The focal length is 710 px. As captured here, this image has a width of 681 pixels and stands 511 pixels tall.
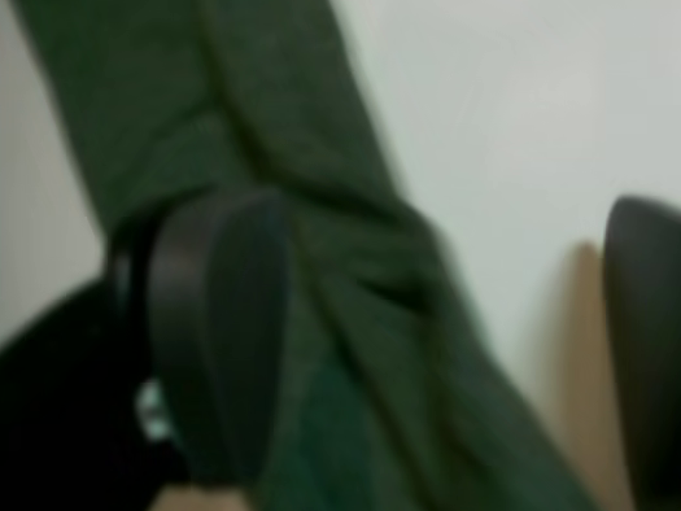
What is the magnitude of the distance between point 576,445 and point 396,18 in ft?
0.36

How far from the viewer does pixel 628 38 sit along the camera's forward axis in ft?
0.45

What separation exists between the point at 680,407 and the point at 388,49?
0.12 metres

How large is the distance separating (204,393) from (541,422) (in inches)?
2.48

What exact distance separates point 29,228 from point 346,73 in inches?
5.41

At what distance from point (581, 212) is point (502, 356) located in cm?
3.2

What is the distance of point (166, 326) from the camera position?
8.5cm

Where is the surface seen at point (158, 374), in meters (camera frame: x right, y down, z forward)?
(-0.021, 0.014, 0.087)

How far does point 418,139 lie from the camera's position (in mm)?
159

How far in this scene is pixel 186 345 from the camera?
0.280 feet

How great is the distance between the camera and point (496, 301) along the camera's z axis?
13.9 cm

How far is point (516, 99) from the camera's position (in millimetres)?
150

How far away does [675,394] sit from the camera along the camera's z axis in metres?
0.08

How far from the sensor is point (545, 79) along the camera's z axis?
0.15 m

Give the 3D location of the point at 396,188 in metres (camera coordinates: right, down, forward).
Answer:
(0.013, -0.014, 0.153)

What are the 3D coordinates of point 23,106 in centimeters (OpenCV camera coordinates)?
(-11.1, -5.3, 27.3)

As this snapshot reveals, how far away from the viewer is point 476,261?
144 mm

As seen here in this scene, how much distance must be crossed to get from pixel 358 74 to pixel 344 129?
0.02m

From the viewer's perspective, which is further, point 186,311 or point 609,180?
point 609,180
